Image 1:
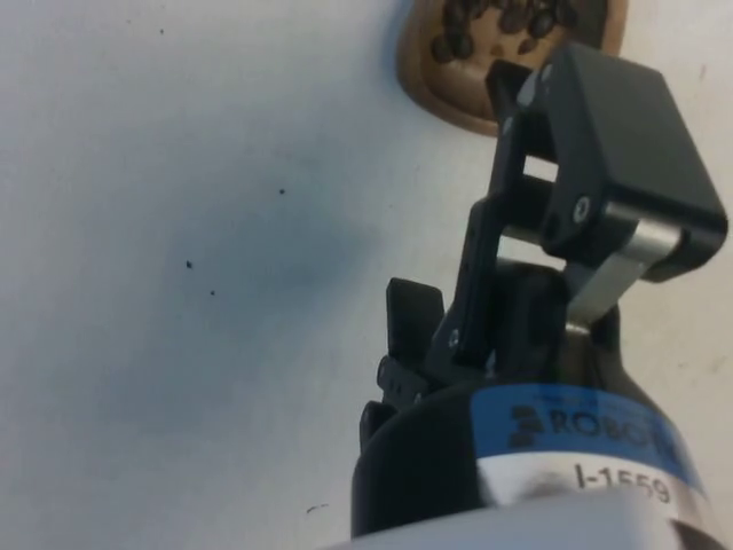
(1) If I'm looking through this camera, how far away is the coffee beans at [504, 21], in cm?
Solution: 23.8 centimetres
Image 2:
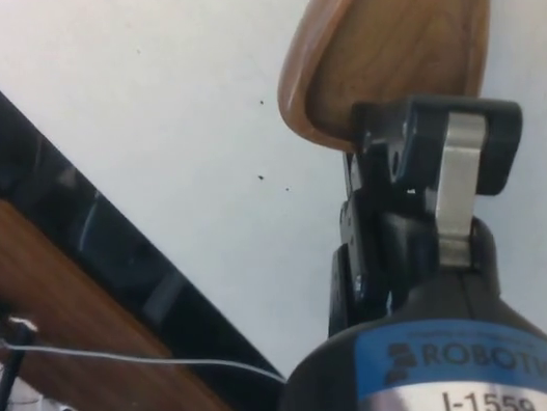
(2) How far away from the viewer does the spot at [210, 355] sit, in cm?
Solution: 71.8 centimetres
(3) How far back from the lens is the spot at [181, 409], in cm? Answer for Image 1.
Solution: 37.6 centimetres
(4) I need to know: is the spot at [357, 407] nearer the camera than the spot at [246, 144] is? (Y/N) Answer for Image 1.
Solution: N
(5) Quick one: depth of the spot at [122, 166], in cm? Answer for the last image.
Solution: 45.8 centimetres
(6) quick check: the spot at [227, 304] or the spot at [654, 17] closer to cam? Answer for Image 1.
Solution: The spot at [654, 17]
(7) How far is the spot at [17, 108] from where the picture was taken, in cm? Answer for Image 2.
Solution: 45.5 centimetres
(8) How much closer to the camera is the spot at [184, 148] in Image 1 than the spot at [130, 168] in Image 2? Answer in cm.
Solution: 17.2 centimetres
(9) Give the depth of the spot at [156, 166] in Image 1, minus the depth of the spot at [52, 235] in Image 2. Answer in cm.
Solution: -37.1 centimetres
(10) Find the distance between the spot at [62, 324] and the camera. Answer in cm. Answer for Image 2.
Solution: 78.4 centimetres
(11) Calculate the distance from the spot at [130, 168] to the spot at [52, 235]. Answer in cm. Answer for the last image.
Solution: 24.7 centimetres
